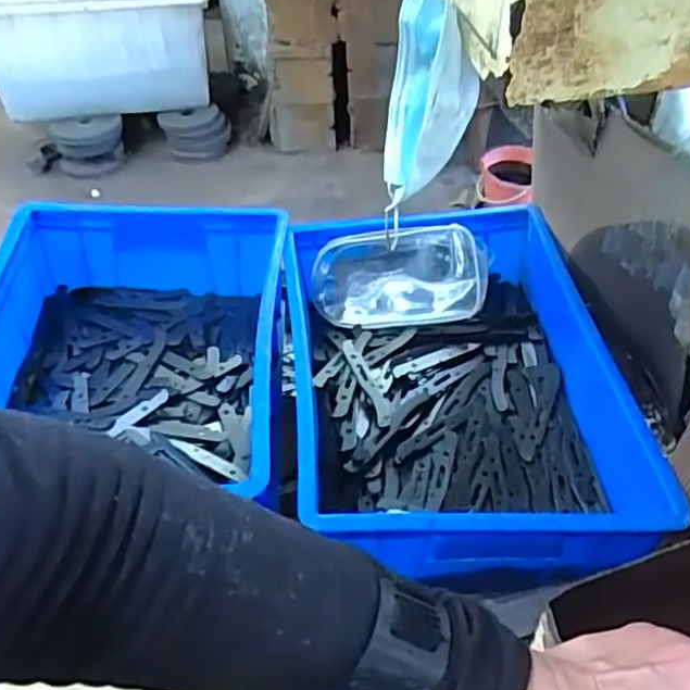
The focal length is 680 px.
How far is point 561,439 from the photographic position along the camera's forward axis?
0.667 m

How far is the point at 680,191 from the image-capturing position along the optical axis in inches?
20.93

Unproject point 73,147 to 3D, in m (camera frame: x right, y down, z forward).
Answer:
(-0.839, -0.615, 2.135)

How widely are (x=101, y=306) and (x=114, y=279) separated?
40 millimetres

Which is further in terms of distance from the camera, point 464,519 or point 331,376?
point 331,376

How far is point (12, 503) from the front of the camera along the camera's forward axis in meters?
0.229

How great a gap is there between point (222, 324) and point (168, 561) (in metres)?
0.588

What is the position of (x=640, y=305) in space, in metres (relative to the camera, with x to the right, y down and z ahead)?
(0.284, -0.037, 0.637)

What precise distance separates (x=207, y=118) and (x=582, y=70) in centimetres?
189.0

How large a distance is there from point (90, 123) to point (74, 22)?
0.291 m

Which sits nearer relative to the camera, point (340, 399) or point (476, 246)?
point (340, 399)

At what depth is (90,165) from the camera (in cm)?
216.8

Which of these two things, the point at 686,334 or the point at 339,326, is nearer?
the point at 686,334

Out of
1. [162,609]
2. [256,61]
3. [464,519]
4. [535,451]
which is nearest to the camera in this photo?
[162,609]

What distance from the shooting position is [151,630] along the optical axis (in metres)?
0.259

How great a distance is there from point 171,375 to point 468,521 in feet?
1.232

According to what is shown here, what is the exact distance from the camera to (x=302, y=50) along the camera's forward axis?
1.973 metres

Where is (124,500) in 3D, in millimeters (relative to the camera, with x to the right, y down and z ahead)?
(-80, 56, 259)

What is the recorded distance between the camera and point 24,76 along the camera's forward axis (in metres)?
1.963

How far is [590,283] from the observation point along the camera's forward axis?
28.01 inches

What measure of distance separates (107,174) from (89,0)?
520 millimetres

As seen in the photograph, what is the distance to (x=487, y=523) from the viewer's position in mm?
512

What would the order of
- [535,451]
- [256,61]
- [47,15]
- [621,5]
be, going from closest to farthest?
[621,5]
[535,451]
[47,15]
[256,61]
